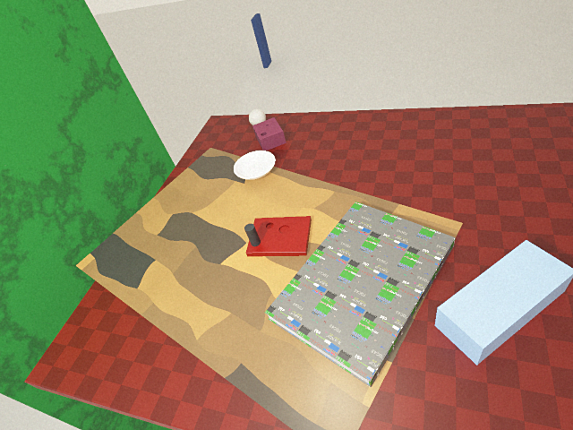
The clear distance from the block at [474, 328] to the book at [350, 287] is 27 mm.
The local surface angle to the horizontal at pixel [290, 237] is 1°.
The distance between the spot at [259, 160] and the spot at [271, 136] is 59 mm.
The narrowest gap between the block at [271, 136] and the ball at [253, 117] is 22 mm.
